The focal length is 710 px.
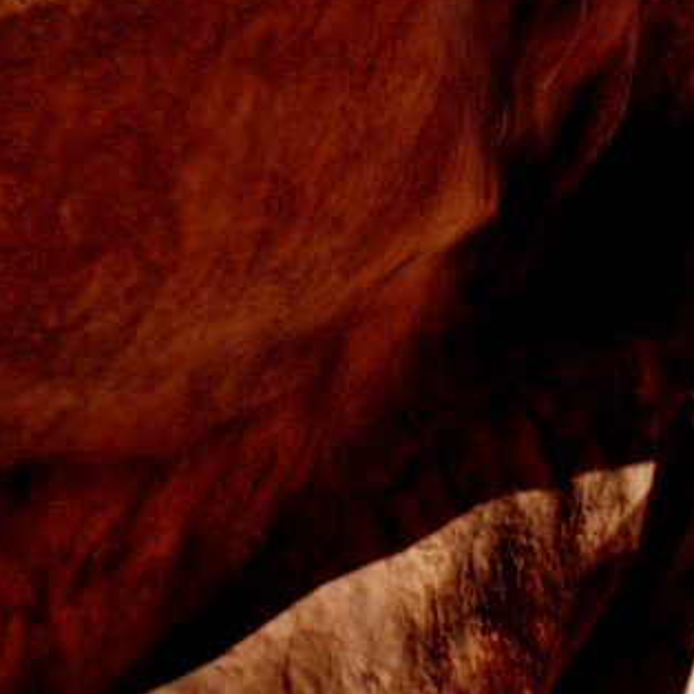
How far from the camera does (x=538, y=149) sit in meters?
4.84

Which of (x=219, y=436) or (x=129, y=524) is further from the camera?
(x=219, y=436)

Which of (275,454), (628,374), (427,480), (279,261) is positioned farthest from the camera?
(628,374)

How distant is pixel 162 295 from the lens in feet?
7.77

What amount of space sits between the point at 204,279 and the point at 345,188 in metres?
0.65

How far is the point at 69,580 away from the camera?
252 cm

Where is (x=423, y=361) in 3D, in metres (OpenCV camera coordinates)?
(0.42, 0.05, 3.90)

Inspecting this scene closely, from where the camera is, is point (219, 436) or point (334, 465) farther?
point (334, 465)

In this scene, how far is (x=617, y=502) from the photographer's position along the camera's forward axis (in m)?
3.60

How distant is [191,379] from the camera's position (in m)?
2.72

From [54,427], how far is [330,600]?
48.5 inches

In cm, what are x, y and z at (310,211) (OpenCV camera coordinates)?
(-13, -52, 259)

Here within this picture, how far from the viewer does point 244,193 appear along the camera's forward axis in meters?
2.33

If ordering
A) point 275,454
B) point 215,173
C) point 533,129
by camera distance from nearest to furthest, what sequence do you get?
point 215,173, point 275,454, point 533,129

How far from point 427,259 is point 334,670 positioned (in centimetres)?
187

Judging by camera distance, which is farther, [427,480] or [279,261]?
[427,480]

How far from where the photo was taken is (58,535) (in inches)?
97.7

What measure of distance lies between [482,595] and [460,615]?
0.14 meters

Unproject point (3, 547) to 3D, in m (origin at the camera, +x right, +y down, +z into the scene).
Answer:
(-1.05, 0.58, 2.38)

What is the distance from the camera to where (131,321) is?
93.4 inches

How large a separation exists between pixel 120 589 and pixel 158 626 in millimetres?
211

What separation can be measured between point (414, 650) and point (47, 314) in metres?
1.80

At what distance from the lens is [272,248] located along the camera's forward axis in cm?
255
